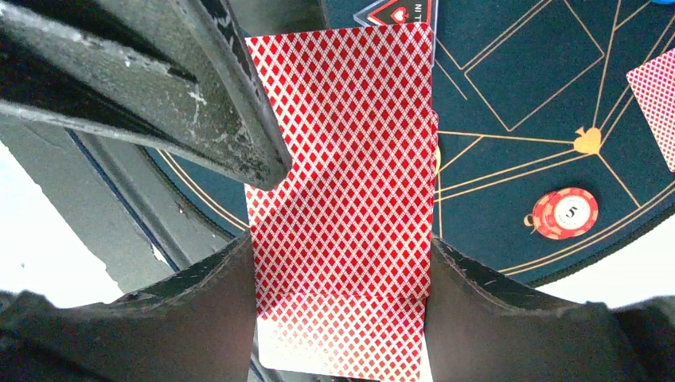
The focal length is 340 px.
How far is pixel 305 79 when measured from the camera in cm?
10.6

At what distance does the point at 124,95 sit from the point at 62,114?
12 millimetres

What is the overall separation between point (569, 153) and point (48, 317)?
32.3 centimetres

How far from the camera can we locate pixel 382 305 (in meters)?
0.120

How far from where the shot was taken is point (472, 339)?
0.077 m

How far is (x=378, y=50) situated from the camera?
101 millimetres

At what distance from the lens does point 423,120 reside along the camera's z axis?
10.4 cm

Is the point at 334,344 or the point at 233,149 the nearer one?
the point at 233,149

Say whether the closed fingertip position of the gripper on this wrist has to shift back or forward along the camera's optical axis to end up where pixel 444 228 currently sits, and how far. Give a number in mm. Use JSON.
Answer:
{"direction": "forward", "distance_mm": 142}

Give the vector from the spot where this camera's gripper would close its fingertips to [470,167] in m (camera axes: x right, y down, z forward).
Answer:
(0.107, -0.038, 0.132)

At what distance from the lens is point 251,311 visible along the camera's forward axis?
11.8 centimetres

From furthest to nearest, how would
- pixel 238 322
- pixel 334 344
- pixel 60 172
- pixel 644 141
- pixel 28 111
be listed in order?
pixel 60 172
pixel 644 141
pixel 334 344
pixel 238 322
pixel 28 111

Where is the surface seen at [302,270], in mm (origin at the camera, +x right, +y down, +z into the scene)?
(-14, 28, 121)

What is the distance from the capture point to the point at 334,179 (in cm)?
11.3

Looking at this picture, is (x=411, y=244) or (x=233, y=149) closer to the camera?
(x=233, y=149)

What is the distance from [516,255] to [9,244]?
464 mm

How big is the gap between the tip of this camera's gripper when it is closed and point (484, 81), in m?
0.195

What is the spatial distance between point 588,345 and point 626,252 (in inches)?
12.62

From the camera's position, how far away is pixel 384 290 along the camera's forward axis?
4.67 inches

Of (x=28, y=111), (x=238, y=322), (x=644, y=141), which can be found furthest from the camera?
(x=644, y=141)

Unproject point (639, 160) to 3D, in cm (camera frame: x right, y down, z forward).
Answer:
(23.9, -2.5, 27.0)

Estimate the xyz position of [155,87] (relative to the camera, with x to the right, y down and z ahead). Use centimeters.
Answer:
(-3.7, -2.1, 6.8)

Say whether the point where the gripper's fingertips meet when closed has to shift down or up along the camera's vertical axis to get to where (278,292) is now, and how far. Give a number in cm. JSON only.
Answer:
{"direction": "down", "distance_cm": 1.9}

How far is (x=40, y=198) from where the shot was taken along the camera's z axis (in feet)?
1.023

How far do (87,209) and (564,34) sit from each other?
428 mm

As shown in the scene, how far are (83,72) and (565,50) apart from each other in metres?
0.308

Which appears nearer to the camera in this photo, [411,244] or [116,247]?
[411,244]
